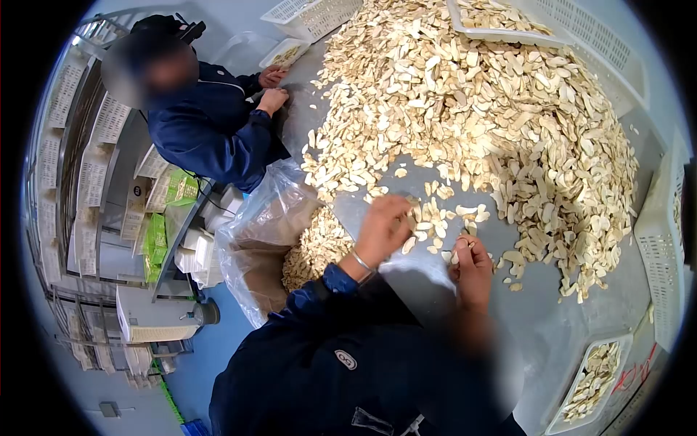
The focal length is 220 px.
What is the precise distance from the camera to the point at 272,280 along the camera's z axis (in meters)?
0.884

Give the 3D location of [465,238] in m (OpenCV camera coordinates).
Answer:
(0.174, 0.038, 0.338)

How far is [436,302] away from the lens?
38.5 centimetres

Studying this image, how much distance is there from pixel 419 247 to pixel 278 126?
595 millimetres

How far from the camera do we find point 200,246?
4.372ft

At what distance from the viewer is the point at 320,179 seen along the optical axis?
53.9 centimetres

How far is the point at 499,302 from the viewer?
1.115 feet

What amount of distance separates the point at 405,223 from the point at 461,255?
116mm

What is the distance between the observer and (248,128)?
1.748ft

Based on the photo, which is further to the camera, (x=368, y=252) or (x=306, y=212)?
(x=306, y=212)

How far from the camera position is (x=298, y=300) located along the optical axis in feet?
1.206

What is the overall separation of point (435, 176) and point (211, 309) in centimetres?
243.6

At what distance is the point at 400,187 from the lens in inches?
18.28

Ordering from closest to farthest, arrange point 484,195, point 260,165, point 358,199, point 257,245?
point 484,195
point 358,199
point 260,165
point 257,245

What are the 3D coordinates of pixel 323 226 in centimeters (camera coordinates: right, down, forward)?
(-14.1, 4.3, 84.6)

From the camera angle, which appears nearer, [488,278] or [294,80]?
[488,278]

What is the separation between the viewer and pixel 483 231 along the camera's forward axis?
1.263 feet

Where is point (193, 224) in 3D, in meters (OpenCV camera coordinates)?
(-1.492, 0.078, 1.569)

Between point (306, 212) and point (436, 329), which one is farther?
point (306, 212)

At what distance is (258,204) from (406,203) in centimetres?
52.0

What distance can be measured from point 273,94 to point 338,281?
0.612 metres

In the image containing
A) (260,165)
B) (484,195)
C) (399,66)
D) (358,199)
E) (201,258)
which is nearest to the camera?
(399,66)

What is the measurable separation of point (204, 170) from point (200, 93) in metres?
0.255
